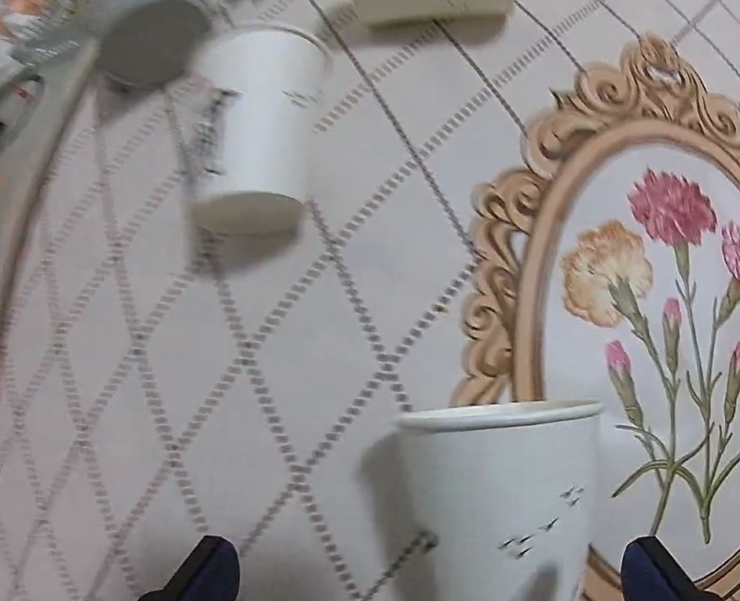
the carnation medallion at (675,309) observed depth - 216mm
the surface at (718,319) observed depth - 210mm
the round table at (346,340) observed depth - 240mm
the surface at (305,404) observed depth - 234mm
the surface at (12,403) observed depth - 274mm
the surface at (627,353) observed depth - 214mm
